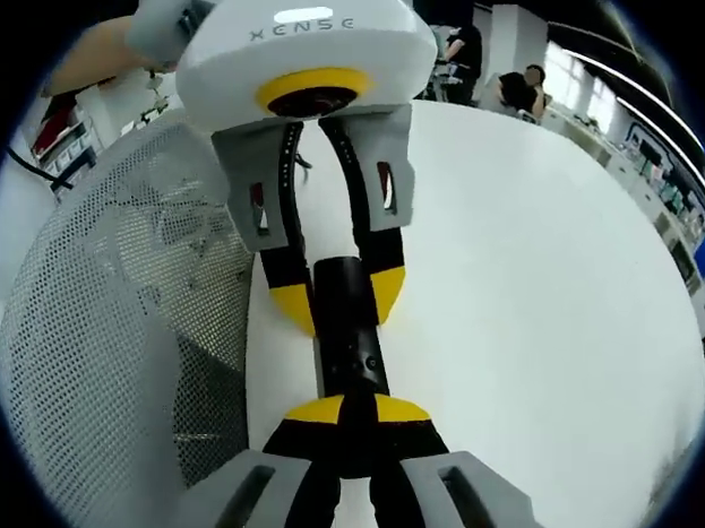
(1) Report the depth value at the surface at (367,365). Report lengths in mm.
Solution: About 127 mm.
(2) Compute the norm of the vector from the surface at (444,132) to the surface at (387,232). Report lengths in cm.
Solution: About 39.6 cm.
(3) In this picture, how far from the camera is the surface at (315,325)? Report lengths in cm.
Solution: About 14.7 cm.
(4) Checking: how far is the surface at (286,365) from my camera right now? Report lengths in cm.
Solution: About 14.2 cm.
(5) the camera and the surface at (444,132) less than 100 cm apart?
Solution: Yes.
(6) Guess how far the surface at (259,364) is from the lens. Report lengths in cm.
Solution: About 14.2 cm.
